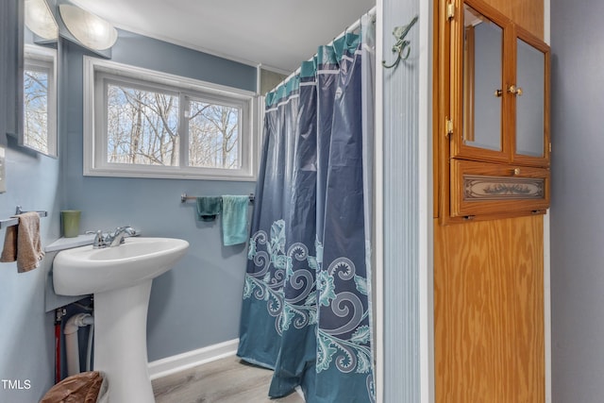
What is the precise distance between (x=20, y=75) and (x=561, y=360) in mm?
2135

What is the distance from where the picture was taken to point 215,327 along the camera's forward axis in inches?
75.8

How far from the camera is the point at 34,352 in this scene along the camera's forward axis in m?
1.02

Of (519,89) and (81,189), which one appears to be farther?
(81,189)

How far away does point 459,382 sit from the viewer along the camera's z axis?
737mm

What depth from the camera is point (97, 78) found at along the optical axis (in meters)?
1.61

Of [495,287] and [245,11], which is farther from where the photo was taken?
[245,11]

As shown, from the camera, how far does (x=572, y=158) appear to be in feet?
3.29

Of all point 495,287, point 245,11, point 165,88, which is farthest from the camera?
point 165,88

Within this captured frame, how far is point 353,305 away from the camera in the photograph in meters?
1.19

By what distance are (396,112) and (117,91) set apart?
69.7 inches

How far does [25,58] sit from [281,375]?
175 centimetres

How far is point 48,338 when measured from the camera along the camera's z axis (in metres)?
1.25

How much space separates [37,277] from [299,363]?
1303mm

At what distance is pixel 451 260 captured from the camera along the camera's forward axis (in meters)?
0.72

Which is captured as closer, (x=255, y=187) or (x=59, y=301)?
(x=59, y=301)

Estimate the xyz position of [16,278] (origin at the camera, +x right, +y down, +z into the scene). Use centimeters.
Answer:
(-92, 25, 85)

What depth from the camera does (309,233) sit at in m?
1.50

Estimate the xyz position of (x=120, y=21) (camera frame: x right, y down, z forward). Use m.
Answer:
(-1.06, -1.06, 1.54)

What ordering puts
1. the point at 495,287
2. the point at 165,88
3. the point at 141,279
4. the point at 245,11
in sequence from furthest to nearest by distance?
1. the point at 165,88
2. the point at 245,11
3. the point at 141,279
4. the point at 495,287

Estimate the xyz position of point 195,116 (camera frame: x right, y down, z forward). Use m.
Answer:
(-0.78, -0.62, 1.93)

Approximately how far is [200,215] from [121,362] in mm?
897

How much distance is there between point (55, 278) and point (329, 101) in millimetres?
1481
